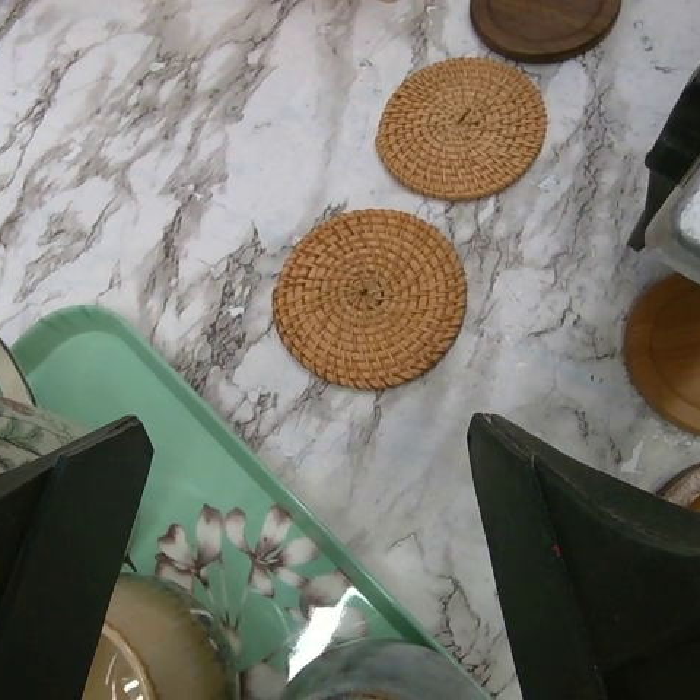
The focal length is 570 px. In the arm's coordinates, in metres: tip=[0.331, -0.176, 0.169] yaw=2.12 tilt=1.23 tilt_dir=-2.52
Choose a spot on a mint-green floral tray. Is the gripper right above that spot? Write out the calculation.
Mint-green floral tray: pixel (220, 531)
Where the gripper would land: (382, 495)
Gap right in the picture ≈ -0.084 m
Gap up in the picture ≈ -0.017 m
Picture right, in the arm's axes = (cos(yaw), sin(yaw)) = (cos(2.12), sin(2.12)) = (-0.522, 0.853)
Picture up, in the arm's axes = (-sin(yaw), cos(yaw)) = (-0.853, -0.522)
Move = gap right × picture right + gap up × picture up = -0.084 × (-0.522, 0.853) + (-0.017) × (-0.853, -0.522) = (0.058, -0.063) m
New position = tip + move = (0.331, -0.176) + (0.058, -0.063) = (0.389, -0.239) m
Length of the move = √(0.058² + (-0.063)²) = 0.086 m
Lined up (within 0.02 m)? 0.086 ≥ 0.02, so no
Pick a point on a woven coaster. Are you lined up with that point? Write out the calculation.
Woven coaster: pixel (369, 292)
Where the gripper would land: (382, 495)
Gap right in the picture ≈ -0.001 m
Gap up in the picture ≈ 0.109 m
Picture right, in the arm's axes = (cos(yaw), sin(yaw)) = (cos(2.12), sin(2.12)) = (-0.522, 0.853)
Picture up, in the arm's axes = (-sin(yaw), cos(yaw)) = (-0.853, -0.522)
Move = gap right × picture right + gap up × picture up = -0.001 × (-0.522, 0.853) + 0.109 × (-0.853, -0.522) = (-0.092, -0.058) m
New position = tip + move = (0.331, -0.176) + (-0.092, -0.058) = (0.239, -0.234) m
Length of the move = √((-0.092)² + (-0.058)²) = 0.109 m
Lined up (within 0.02 m)? 0.109 ≥ 0.02, so no
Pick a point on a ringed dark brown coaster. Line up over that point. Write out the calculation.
Ringed dark brown coaster: pixel (528, 29)
Where the gripper would land: (382, 495)
Gap right in the picture ≈ 0.103 m
Gap up in the picture ≈ 0.272 m
Picture right, in the arm's axes = (cos(yaw), sin(yaw)) = (cos(2.12), sin(2.12)) = (-0.522, 0.853)
Picture up, in the arm's axes = (-sin(yaw), cos(yaw)) = (-0.853, -0.522)
Move = gap right × picture right + gap up × picture up = 0.103 × (-0.522, 0.853) + 0.272 × (-0.853, -0.522) = (-0.286, -0.054) m
New position = tip + move = (0.331, -0.176) + (-0.286, -0.054) = (0.045, -0.230) m
Length of the move = √((-0.286)² + (-0.054)²) = 0.291 m
Lined up before moving (within 0.02 m)? 0.291 ≥ 0.02, so no
